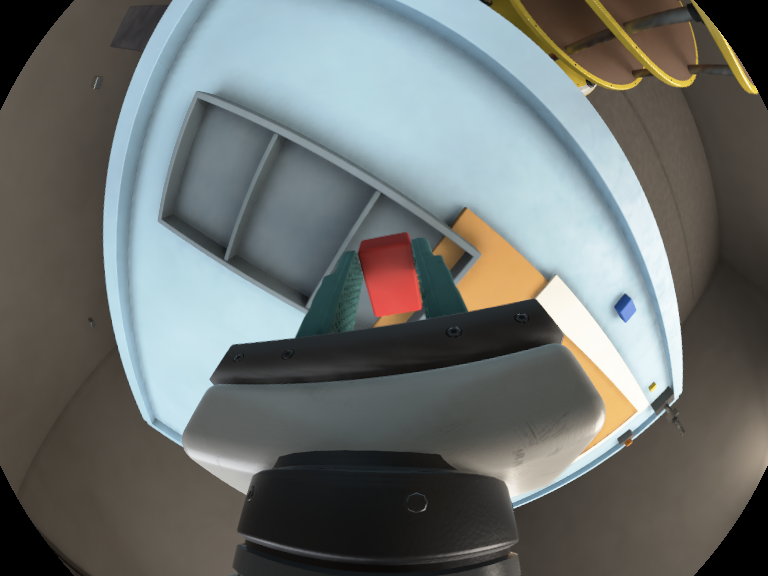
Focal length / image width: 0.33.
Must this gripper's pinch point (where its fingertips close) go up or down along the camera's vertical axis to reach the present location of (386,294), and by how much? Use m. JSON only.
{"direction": "down", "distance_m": 0.026}

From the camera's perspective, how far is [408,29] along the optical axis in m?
0.171

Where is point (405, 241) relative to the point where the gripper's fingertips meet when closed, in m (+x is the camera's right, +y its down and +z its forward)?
(0.014, -0.013, -0.005)

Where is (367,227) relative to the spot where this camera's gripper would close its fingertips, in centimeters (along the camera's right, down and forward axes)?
(-2.0, -4.7, 9.4)

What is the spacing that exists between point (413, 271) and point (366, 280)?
1.42 inches

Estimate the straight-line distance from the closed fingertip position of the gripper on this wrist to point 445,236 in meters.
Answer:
0.121

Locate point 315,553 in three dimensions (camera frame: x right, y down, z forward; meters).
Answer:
(-0.009, 0.036, 0.020)

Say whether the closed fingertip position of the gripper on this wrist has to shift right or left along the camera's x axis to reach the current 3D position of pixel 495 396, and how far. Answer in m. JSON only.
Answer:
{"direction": "right", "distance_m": 0.021}

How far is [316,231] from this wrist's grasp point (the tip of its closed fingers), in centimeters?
13.2

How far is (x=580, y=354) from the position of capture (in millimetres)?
373

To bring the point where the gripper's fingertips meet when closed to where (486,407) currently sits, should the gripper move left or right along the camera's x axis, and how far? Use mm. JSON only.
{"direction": "right", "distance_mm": 19}

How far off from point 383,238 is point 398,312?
6.1 centimetres

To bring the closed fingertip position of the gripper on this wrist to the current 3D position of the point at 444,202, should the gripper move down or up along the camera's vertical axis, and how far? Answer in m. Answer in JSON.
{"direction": "up", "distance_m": 0.075}

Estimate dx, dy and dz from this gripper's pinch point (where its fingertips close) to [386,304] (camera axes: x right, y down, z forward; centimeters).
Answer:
(0.0, 3.4, 1.8)

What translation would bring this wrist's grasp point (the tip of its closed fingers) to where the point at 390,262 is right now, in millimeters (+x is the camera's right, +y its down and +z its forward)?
(3, 2, 0)

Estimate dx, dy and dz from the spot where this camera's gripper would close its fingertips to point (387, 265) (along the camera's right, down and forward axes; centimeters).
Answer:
(0.1, 0.4, 0.1)

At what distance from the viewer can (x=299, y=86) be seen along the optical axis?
0.674ft

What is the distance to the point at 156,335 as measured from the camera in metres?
0.391

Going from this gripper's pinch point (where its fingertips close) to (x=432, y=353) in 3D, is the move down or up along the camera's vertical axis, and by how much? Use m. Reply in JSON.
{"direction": "down", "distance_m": 0.037}

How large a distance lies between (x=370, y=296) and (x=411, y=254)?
0.047m
